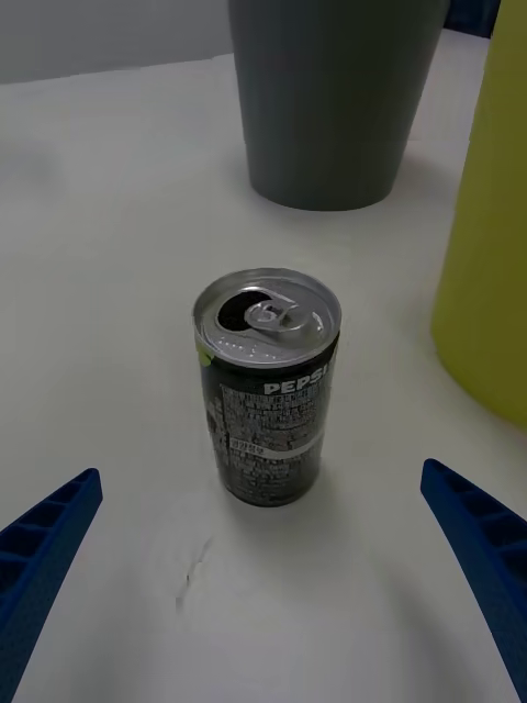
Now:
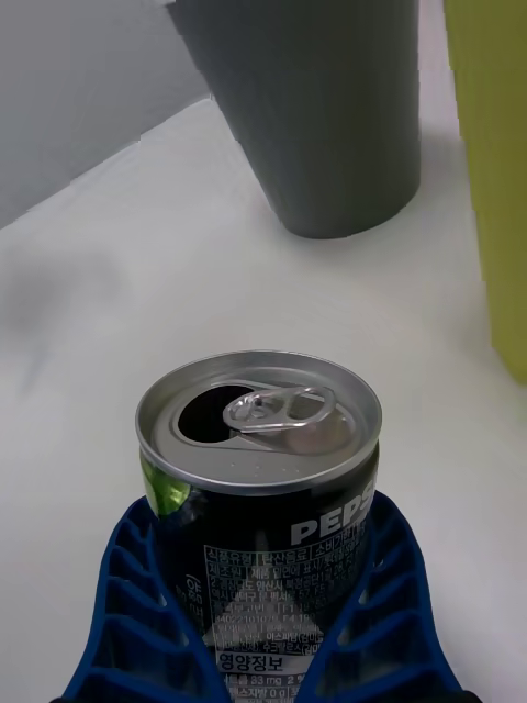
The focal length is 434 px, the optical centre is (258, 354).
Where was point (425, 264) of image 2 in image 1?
[384, 253]
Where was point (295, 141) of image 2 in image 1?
[299, 89]
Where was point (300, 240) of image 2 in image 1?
[267, 202]
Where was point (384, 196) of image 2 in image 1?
[361, 183]
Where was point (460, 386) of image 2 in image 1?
[396, 360]
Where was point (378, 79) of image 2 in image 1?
[394, 58]
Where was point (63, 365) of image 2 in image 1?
out of view
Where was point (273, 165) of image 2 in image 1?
[268, 109]
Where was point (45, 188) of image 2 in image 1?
out of view
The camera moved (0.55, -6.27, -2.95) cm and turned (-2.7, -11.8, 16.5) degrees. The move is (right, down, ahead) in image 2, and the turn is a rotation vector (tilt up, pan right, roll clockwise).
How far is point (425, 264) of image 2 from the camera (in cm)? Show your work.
In image 1: (384, 253)
Lens distortion: small
Corrected for the turn = (384, 253) rotated by (2.7, 11.8, -16.5) degrees = (448, 174)
Shift in y = 174 - 264 = -90 px
Pixels from centre = 174 - 354 = -180 px
Depth = (focal length × move down - pixels from centre × move ahead) / shift = (434 × (-6.27) - (-180) × (-2.95)) / (-90) = (-2721.18 - 531) / (-90) = -3252.18 / (-90) = 36.1 cm
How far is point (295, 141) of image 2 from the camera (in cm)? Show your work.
In image 1: (299, 89)
Lens distortion: small
Corrected for the turn = (299, 89) rotated by (2.7, 11.8, -16.5) degrees = (308, 40)
Shift in y = 40 - 141 = -101 px
Pixels from centre = 40 - 354 = -314 px
Depth = (focal length × move down - pixels from centre × move ahead) / shift = (434 × (-6.27) - (-314) × (-2.95)) / (-101) = (-2721.18 - 926.3) / (-101) = -3647.48 / (-101) = 36.1 cm
